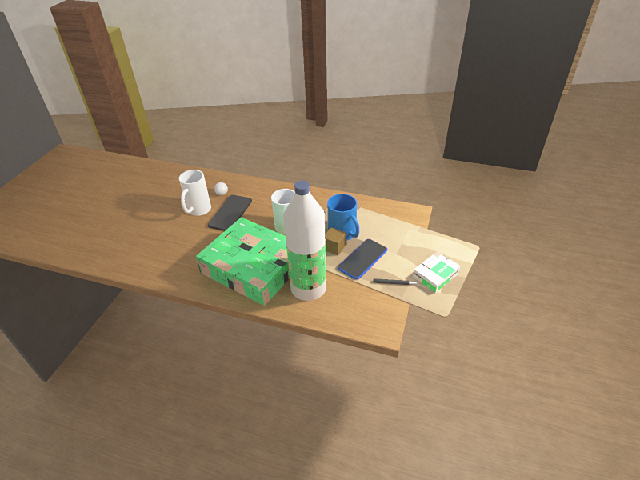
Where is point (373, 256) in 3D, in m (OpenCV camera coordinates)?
(0.138, 0.043, 1.221)

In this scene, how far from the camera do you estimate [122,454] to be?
1642mm

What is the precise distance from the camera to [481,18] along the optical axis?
2357mm

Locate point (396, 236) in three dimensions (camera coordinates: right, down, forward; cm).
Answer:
(20.9, -1.0, 128.7)

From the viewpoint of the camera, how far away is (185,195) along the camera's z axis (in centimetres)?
134.0

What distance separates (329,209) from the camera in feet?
4.033

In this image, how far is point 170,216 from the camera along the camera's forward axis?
54.39 inches

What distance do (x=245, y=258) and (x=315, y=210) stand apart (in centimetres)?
26.9

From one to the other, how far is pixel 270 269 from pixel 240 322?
0.998 m

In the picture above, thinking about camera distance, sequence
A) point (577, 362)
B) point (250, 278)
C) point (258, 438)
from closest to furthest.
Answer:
point (250, 278) < point (258, 438) < point (577, 362)

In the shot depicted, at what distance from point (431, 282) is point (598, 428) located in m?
1.058

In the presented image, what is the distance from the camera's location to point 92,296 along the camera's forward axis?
2020 millimetres

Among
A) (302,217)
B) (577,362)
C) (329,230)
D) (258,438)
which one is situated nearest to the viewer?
(302,217)

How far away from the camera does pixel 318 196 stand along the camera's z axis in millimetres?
1433

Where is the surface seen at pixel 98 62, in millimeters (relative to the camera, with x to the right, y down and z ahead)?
(-950, -765, 2022)

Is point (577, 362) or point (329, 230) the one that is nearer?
point (329, 230)

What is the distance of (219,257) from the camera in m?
1.158

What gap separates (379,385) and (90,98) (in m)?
1.810

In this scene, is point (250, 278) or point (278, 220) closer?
point (250, 278)

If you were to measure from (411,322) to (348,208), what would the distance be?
911 mm

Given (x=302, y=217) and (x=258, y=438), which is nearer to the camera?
(x=302, y=217)

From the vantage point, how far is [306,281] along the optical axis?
1.084m

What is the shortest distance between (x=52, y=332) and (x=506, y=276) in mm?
1965
